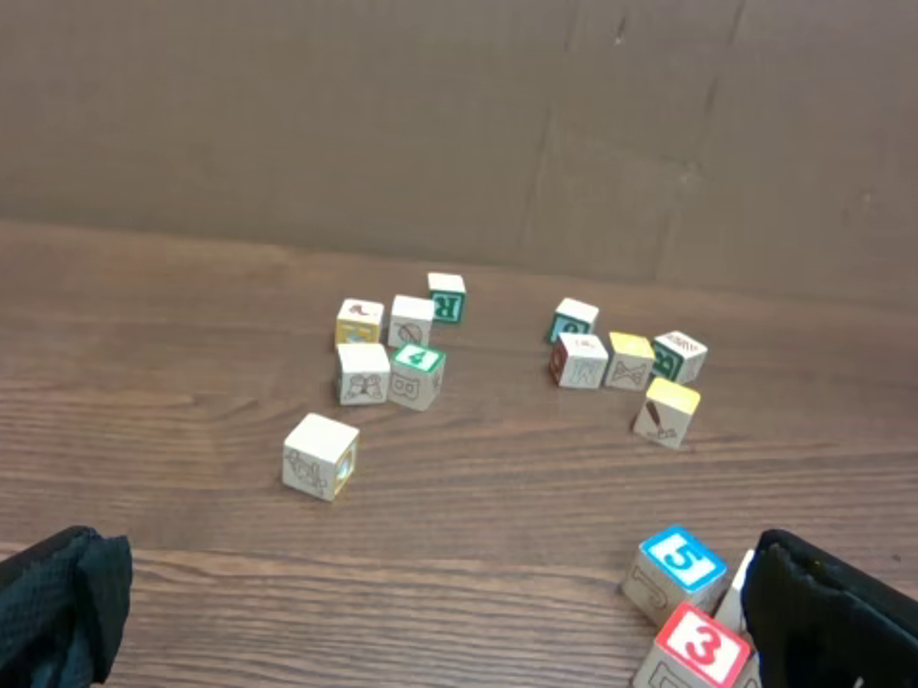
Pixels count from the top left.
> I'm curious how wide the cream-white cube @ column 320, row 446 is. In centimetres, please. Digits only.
3.8
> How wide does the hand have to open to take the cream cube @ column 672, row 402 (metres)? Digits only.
0.029
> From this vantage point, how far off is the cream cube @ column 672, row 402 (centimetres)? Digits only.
39.9
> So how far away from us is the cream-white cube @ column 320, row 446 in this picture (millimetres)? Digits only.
319
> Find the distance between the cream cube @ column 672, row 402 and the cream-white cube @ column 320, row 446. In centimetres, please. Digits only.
23.0
